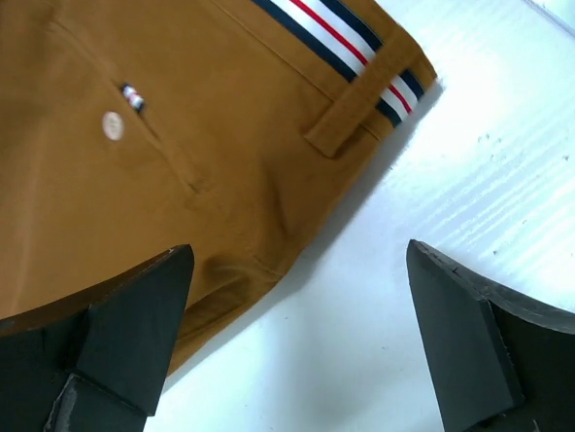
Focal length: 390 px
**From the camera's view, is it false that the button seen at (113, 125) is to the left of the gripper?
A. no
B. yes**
A

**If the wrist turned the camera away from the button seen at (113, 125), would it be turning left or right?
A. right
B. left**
A

